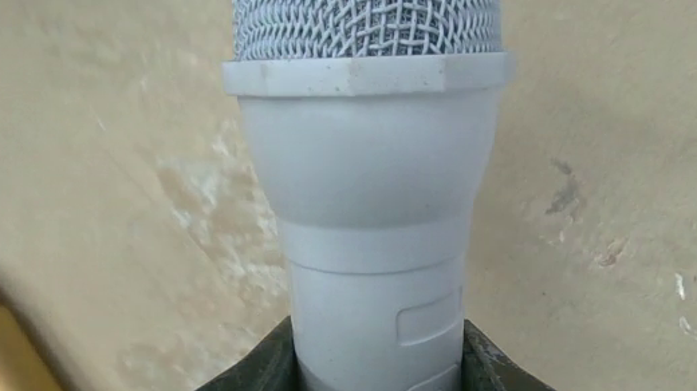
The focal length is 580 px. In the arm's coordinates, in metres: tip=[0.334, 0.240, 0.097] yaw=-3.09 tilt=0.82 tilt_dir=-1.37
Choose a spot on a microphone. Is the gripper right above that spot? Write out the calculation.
Microphone: at (366, 74)
Where the gripper would land: (380, 362)
Offset right in the image ≈ 0.009 m, ignoring height (the point only appears left of the landing spot because of the viewpoint)
Offset up in the image ≈ 0.052 m
Image right, in the arm's axes = (cos(yaw), sin(yaw)) = (cos(-3.09), sin(-3.09)) = (-0.999, -0.052)
Image up, in the arm's axes = (-sin(yaw), cos(yaw)) = (0.052, -0.999)
Move = offset right · image right + offset up · image up = 0.009 · (-0.999, -0.052) + 0.052 · (0.052, -0.999) = (-0.006, -0.052) m
Target = tip + move = (0.334, 0.240) + (-0.006, -0.052) = (0.328, 0.188) m
Distance to move = √((-0.006)² + (-0.052)²) = 0.052 m
Lined up (within 0.02 m)? 0.052 ≥ 0.02, so no
